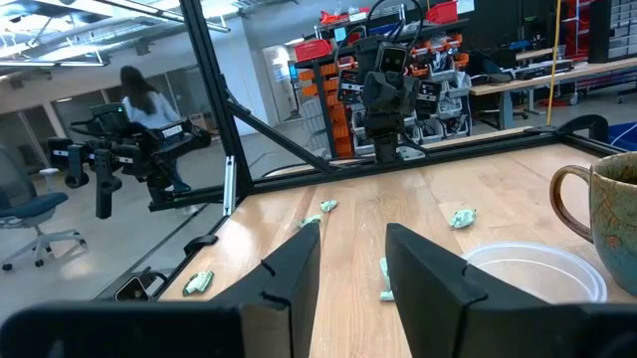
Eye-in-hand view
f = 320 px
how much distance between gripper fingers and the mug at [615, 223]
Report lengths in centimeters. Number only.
27.2
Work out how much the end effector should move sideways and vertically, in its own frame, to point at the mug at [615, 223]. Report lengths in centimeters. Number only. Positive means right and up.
(22.8, -6.6)
